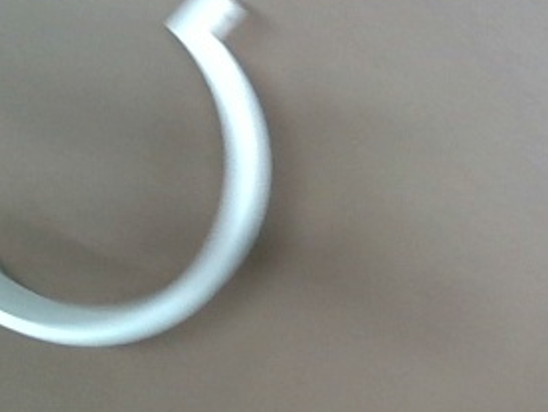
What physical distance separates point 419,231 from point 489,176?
0.039 meters

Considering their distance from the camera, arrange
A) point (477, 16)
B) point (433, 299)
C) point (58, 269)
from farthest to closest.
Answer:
point (58, 269) > point (433, 299) > point (477, 16)

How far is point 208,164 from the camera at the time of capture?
0.351 m

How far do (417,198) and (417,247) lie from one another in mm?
22

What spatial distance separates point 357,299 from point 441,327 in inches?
1.56

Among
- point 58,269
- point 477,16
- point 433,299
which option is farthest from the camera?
point 58,269

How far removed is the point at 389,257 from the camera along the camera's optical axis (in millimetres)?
342

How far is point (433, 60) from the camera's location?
12.71 inches

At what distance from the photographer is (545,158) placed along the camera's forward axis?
32.0cm

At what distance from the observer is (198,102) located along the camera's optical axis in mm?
347

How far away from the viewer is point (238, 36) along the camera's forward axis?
33.8cm

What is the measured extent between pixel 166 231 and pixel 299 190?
6.4 cm

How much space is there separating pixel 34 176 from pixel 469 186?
0.196 metres

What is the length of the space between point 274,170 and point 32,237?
11.7 cm

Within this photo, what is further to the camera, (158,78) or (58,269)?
(58,269)

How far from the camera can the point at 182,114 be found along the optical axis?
0.349 m

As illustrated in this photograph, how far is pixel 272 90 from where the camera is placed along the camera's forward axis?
0.339 metres

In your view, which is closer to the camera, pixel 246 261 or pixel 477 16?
pixel 477 16

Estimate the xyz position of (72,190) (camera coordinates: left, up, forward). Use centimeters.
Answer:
(9.0, 0.8, 36.6)

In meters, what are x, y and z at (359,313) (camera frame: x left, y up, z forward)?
(-0.039, -0.048, 0.350)

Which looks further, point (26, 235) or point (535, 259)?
point (26, 235)

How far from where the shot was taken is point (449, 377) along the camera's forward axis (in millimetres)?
347

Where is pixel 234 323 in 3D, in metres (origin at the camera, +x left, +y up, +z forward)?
(0.017, -0.053, 0.362)
